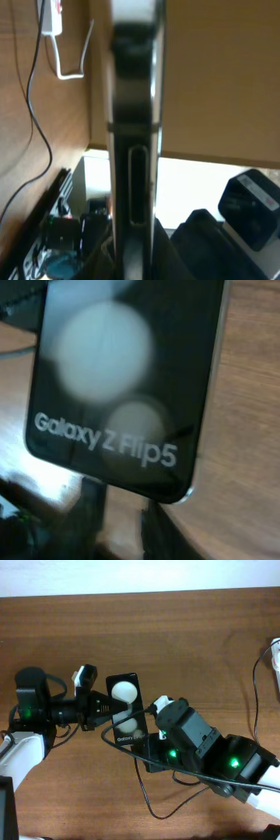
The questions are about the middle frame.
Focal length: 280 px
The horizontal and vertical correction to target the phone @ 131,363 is 0.4 cm to the right and 4.5 cm up.
